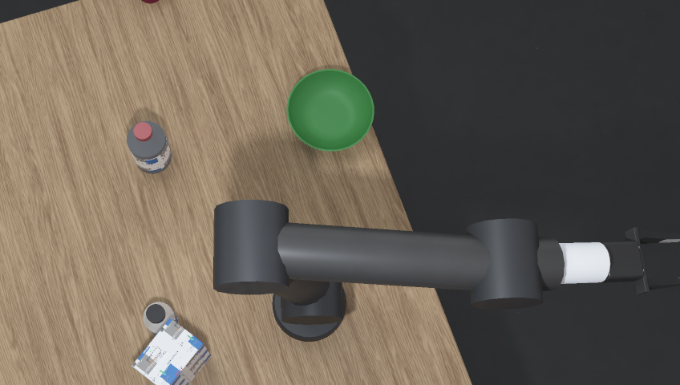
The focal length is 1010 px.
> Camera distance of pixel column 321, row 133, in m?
About 1.84 m.
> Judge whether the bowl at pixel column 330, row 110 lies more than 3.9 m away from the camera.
no
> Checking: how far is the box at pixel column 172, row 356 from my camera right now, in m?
Approximately 1.55 m.
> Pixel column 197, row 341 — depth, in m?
Around 1.56 m.
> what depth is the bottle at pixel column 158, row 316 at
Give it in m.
Looks like 1.61 m.
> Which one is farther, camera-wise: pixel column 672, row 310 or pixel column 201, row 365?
Pixel column 672, row 310, it's more distant.
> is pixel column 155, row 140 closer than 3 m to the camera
yes
